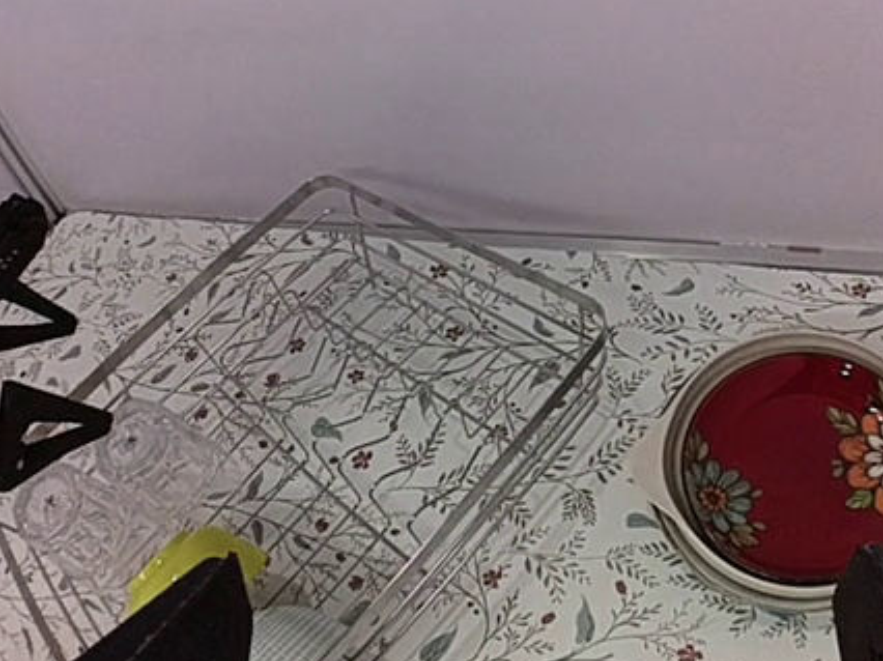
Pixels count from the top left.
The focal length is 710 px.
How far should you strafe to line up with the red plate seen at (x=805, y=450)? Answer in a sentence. I'd say 171 mm right.
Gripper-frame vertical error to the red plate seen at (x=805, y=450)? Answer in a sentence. The gripper should go 208 mm down.
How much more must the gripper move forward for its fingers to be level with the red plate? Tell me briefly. Approx. 252 mm.
